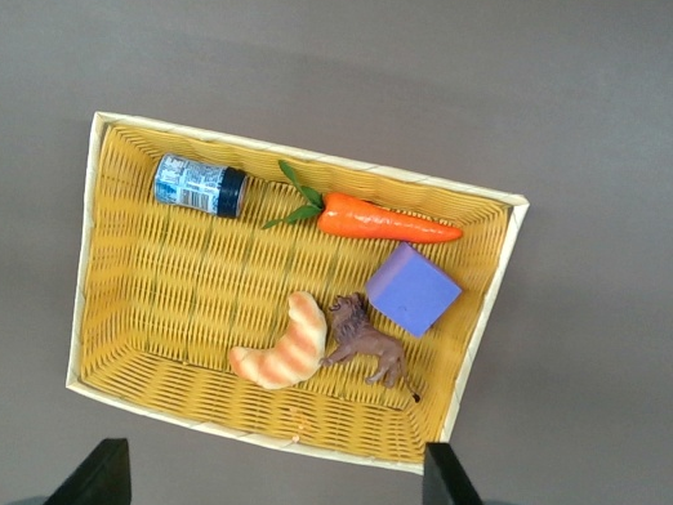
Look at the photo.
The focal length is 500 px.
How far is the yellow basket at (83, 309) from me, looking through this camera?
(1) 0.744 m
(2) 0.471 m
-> 2
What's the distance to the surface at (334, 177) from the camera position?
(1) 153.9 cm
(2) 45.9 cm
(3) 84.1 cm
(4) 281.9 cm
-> 2
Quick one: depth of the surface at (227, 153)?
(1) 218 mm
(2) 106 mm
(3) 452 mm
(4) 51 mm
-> 3
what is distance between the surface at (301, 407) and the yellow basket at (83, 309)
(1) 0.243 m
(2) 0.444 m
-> 1
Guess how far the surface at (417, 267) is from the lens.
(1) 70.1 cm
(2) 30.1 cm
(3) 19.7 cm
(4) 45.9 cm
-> 4
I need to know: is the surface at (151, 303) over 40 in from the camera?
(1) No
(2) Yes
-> 1
